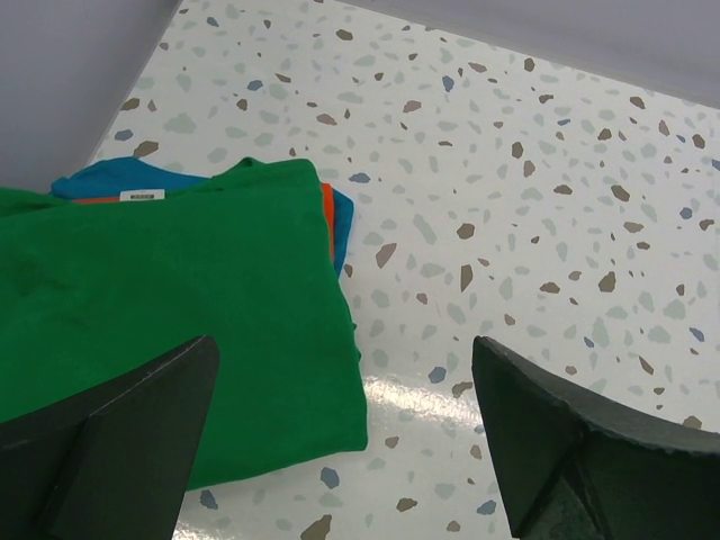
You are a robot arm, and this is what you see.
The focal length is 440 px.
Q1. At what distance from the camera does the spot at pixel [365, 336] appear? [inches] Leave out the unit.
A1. 14.2

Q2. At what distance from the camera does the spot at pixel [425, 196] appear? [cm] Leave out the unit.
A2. 41.3

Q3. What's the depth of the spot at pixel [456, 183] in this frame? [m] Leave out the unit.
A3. 0.421

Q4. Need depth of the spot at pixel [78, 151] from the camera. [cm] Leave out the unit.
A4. 39.3

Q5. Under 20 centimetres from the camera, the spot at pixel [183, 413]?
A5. yes

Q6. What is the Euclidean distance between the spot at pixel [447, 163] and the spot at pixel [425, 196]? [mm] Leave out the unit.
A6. 44

